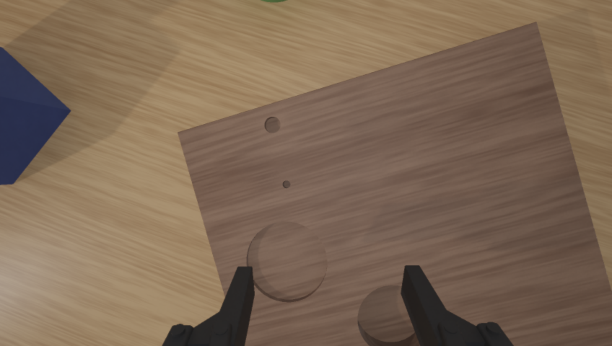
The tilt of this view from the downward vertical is 5°.
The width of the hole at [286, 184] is 0.5 centimeters.
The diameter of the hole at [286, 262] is 4.8 centimeters.
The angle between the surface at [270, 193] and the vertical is 90°.
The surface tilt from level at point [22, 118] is 90°.
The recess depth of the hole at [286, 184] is 0.5 centimeters.
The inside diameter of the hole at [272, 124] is 0.9 centimeters.
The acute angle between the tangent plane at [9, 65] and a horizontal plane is 90°.
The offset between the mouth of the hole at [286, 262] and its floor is 0.4 centimeters.
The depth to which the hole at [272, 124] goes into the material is 0.4 centimeters.
